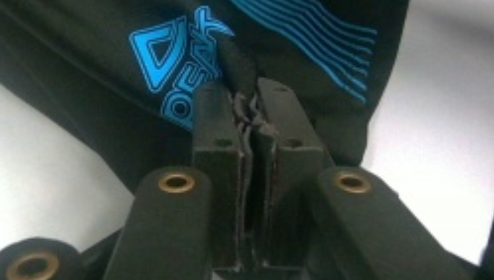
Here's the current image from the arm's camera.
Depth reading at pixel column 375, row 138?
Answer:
~24.1 centimeters
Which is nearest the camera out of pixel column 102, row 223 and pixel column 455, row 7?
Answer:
pixel column 102, row 223
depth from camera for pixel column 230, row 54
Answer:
~12.6 centimeters
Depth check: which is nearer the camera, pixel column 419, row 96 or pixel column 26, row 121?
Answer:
pixel column 26, row 121
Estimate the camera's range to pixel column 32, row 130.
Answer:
~21.4 centimeters
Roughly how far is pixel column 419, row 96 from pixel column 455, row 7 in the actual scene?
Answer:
~8.7 centimeters
